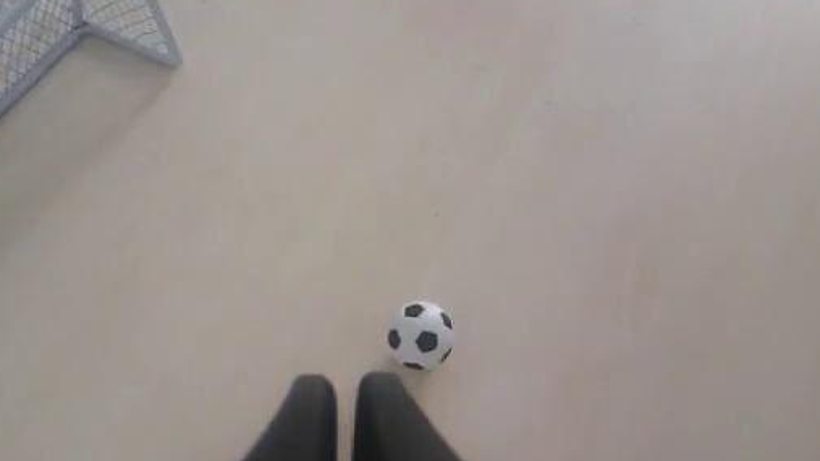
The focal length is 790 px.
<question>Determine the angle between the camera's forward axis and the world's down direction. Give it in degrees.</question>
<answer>32°</answer>
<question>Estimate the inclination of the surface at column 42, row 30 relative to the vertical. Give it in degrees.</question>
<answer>8°</answer>
